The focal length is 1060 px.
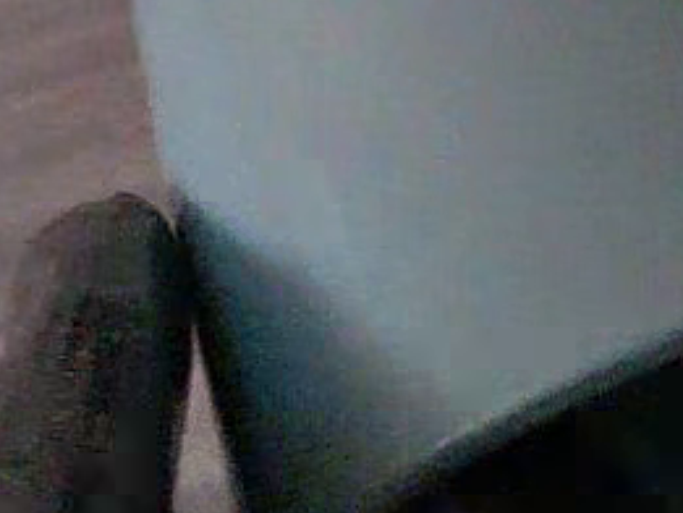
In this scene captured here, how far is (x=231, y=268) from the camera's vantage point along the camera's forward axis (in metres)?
0.08

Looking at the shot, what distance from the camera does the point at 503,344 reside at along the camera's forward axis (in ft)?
0.20

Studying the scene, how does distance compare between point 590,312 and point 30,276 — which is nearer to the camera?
point 590,312

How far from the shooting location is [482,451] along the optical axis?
0.204 ft

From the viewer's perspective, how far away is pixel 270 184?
8.0 cm

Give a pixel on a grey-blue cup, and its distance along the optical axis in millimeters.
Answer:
(550, 95), 69 millimeters

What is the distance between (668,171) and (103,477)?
0.04 meters

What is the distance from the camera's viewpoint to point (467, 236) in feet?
0.22

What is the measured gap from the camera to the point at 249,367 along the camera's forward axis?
0.08m

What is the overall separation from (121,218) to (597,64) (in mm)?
41

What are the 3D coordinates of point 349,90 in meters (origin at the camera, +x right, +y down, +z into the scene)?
(0.000, -0.012, 0.077)

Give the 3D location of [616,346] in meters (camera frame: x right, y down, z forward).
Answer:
(0.014, 0.005, 0.060)

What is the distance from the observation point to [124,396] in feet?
0.22

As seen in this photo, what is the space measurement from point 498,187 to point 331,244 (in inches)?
0.48

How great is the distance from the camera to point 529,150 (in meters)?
0.07
